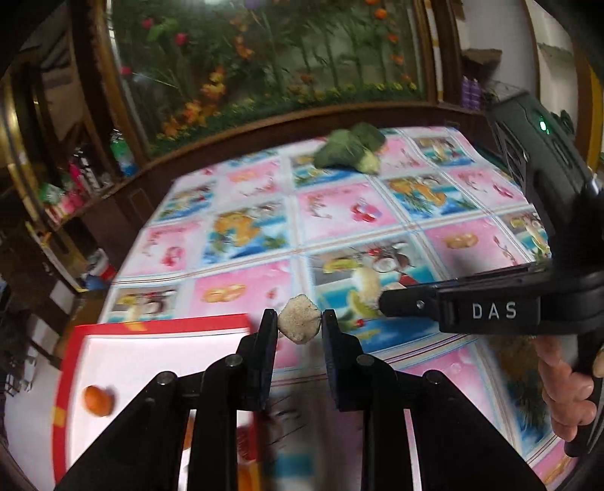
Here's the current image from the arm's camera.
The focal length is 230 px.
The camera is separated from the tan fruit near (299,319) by 115 mm.
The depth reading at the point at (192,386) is 64 mm.
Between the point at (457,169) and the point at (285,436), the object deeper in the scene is the point at (457,169).
